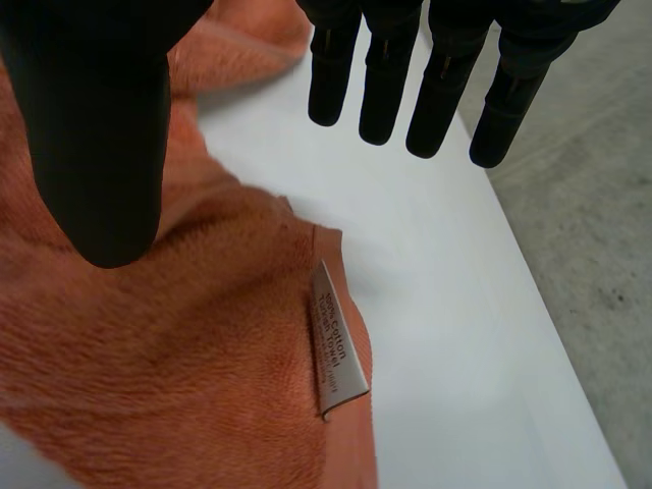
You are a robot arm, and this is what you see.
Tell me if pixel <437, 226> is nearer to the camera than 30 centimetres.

No

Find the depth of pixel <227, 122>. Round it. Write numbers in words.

Twenty-five centimetres

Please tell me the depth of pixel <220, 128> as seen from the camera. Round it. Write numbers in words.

Twenty-four centimetres

